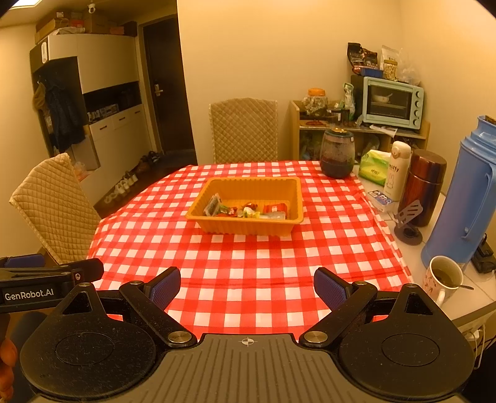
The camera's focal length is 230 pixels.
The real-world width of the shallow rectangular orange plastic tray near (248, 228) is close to 275 millimeters.
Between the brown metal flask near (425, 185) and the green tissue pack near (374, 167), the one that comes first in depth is the brown metal flask.
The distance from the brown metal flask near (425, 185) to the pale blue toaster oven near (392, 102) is 1025 millimeters.
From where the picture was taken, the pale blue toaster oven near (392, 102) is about 1138 millimeters away.
